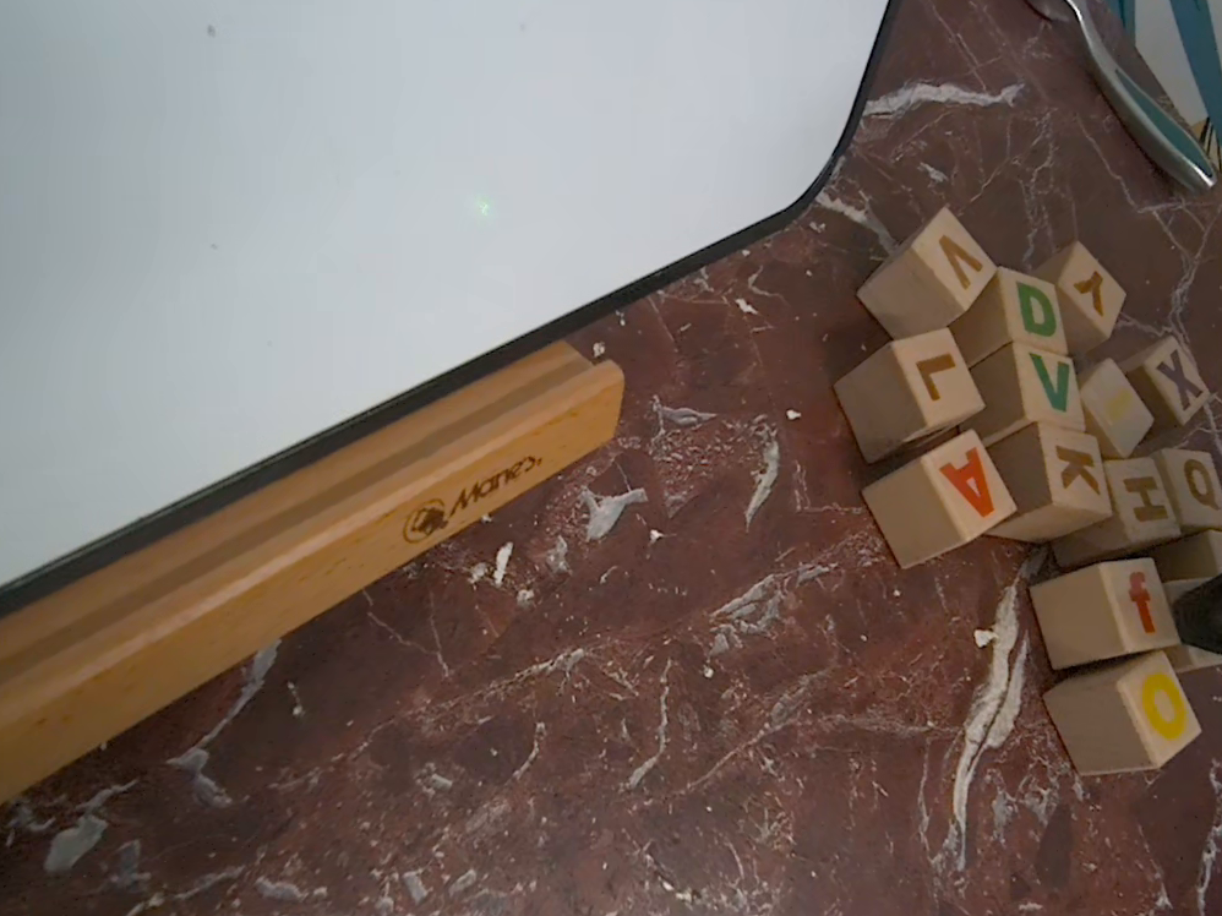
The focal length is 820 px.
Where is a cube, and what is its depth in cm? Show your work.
Location: (907, 396)
Endpoints: (886, 345), (925, 434)
Size in the image = sqrt((925 - 886)^2 + (434 - 345)^2) = 97 px
Real size: about 3.1 cm
Distance = focal length * real size / size in the image = 820 * 3.1 / 97 = 26.2 cm
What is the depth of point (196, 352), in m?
0.14
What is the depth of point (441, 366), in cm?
17.5
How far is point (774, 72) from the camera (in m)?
0.19
